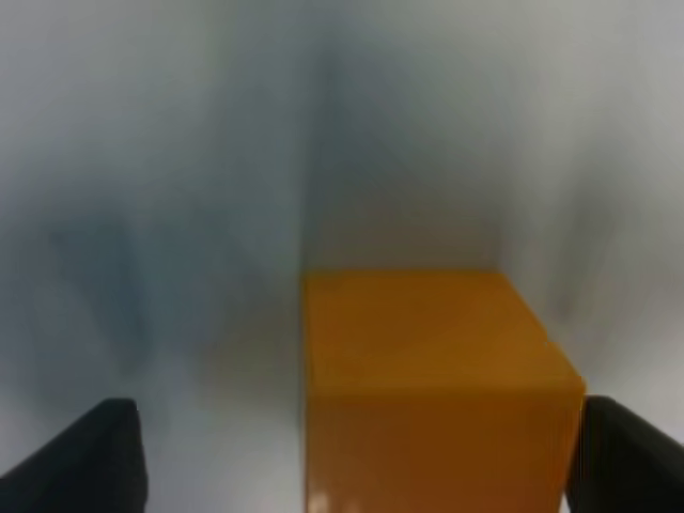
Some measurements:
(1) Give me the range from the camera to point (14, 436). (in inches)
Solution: around 6.5 in
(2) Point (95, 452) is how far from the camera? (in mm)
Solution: around 98 mm
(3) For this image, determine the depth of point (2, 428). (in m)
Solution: around 0.164 m
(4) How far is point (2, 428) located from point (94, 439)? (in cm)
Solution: around 8.1 cm
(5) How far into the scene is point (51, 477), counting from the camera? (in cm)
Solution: around 9.0 cm
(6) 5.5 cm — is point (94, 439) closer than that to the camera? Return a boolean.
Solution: false
